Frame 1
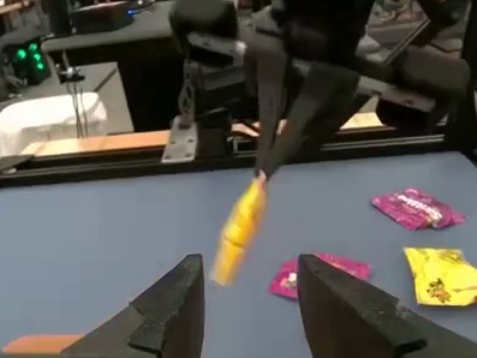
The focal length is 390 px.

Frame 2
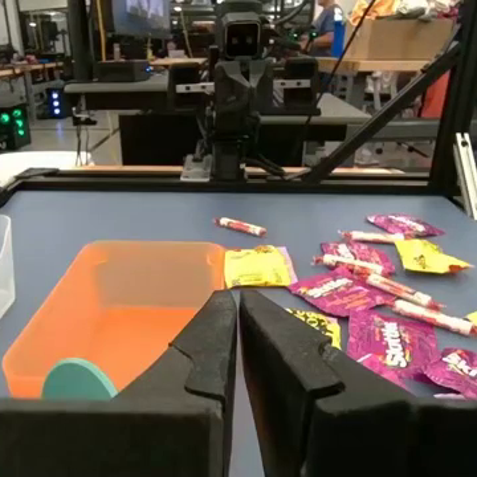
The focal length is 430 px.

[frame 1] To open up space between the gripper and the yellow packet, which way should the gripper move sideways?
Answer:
left
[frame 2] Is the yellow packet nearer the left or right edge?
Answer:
right
